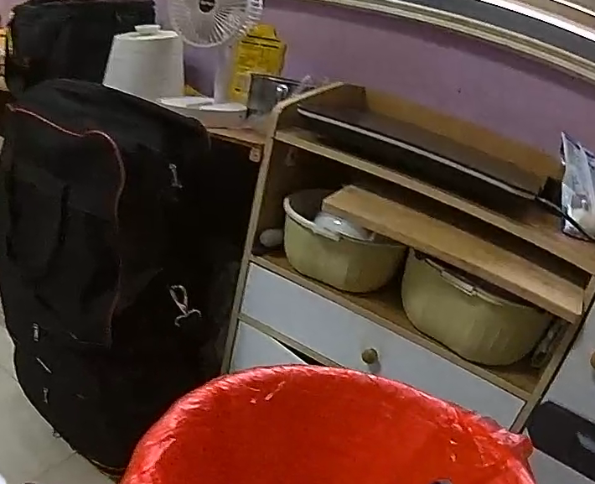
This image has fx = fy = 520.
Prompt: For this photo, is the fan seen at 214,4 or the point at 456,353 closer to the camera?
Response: the point at 456,353

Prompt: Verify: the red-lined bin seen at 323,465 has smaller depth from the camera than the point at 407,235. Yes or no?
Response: yes

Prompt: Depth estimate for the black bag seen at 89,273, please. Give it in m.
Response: approximately 0.767 m

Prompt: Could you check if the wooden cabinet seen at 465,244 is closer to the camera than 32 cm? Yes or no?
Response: no

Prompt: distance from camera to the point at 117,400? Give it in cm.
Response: approximately 84.4 cm

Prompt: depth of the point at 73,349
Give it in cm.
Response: approximately 83.4 cm

